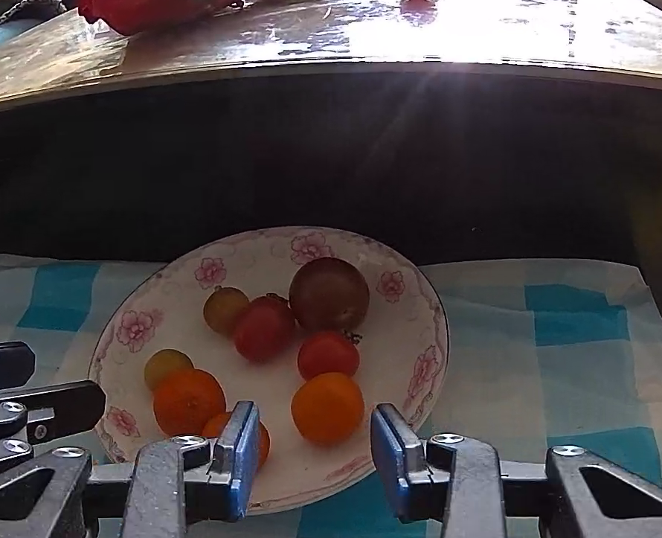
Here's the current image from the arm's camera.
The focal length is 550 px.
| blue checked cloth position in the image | (537, 346) |
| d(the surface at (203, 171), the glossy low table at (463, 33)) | 16.0 centimetres |
